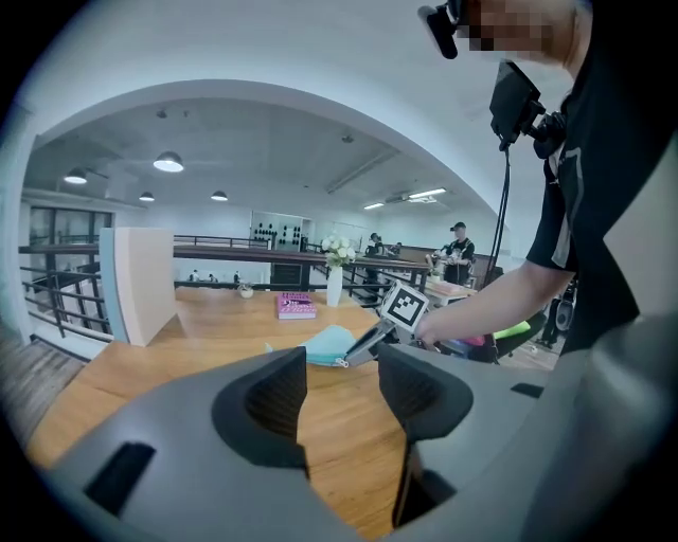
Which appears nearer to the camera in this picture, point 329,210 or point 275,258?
point 275,258

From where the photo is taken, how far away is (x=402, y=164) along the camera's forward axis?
11.416 ft

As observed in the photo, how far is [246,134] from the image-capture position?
103.41 inches

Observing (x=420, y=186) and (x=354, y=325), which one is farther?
(x=420, y=186)

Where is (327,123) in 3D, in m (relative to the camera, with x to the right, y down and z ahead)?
(-0.243, -2.826, 2.456)

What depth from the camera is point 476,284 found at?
146.55 inches

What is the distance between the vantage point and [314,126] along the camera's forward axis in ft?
8.381

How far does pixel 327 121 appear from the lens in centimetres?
239.7

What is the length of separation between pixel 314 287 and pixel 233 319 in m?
0.653

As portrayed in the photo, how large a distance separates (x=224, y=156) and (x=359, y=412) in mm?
5668

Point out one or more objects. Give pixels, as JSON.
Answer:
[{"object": "pouch", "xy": [324, 344]}]

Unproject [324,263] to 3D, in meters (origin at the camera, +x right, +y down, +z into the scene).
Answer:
(-0.110, -0.044, 1.113)

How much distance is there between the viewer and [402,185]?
459.5 cm

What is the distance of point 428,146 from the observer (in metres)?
1.262

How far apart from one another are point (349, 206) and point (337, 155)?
2.059m

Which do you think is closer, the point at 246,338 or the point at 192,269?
the point at 246,338

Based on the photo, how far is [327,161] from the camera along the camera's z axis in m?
3.906

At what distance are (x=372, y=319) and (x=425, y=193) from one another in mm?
4528
